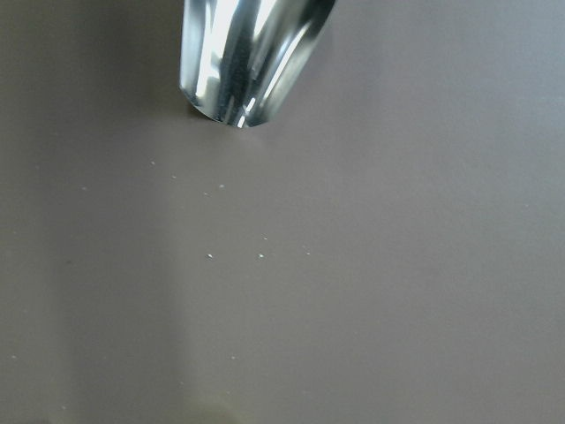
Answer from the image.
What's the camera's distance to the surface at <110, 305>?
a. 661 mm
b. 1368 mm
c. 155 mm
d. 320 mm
d.
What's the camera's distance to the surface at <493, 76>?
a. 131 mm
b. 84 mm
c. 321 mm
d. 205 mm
c.
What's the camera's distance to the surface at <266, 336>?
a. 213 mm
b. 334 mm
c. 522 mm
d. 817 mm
b.
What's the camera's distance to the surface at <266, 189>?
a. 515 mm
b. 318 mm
b.
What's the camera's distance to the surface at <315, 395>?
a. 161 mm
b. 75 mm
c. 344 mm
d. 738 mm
c.
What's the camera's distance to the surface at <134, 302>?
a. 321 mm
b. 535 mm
a.
